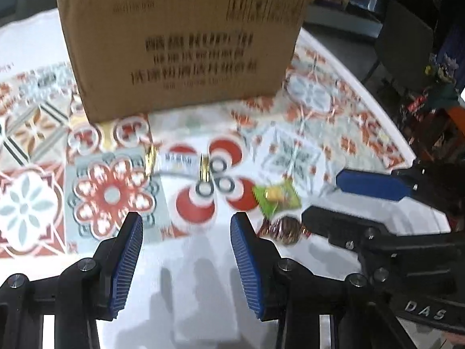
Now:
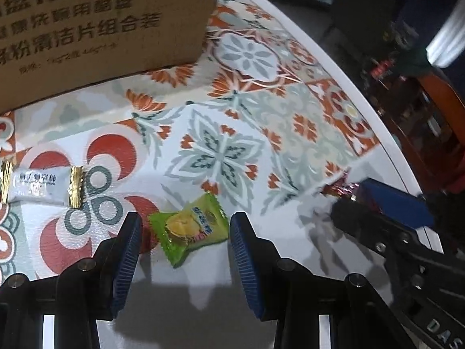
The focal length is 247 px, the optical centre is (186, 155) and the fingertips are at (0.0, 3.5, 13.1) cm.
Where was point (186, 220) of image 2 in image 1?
[276, 191]
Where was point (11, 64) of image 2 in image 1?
[159, 81]
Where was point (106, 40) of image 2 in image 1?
[223, 76]
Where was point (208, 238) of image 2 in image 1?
[289, 205]
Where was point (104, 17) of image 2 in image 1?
[226, 60]
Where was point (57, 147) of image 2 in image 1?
[187, 143]
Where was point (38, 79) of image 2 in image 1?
[172, 94]
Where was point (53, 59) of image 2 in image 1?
[188, 83]
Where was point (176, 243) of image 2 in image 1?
[270, 205]
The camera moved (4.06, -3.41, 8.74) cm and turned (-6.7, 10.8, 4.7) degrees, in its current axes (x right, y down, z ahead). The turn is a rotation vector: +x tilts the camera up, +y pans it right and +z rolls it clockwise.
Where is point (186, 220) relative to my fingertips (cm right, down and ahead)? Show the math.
Same point in image 1: (276, 191)
Lens distortion: small
With the camera's turn undone = (276, 191) rotated by (6.7, -10.8, -4.7) degrees = (227, 156)
Disparity in y = 156 - 220 = -64 px
Pixels from centre = 156 - 155 = 1 px
Depth = (focal length · move down - pixels from centre · move ahead) / disparity = (247 · (-3.41) - 1 · 8.74) / (-64) = (-842.27 - 8.74) / (-64) = -851.01 / (-64) = 13.3 cm
Right of the camera = (x - centre x) · depth / focal length = (186 - 186) · 13.3 / 247 = 0.0 cm
Down from the camera = (y - centre y) · depth / focal length = (220 - 155) · 13.3 / 247 = 3.5 cm
From the fingertips = (right, down, depth) - fingertips = (0.0, 3.5, 13.3) - (0.0, 3.5, 13.1) = (0.0, 0.0, 0.2) cm
Would the fingertips close on that exact spot? yes
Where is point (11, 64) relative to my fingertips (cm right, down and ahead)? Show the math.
Same point in image 1: (159, 81)
Lens distortion: too large to triangulate
Depth ≈ 12.5 cm
Right of the camera ≈ -11.6 cm
Down from the camera ≈ -6.1 cm
From the fingertips = (right, down, depth) - fingertips = (-11.6, -6.1, 12.5) - (0.0, 3.5, 13.1) = (-11.6, -9.6, -0.6) cm
Would the fingertips close on that exact spot? no
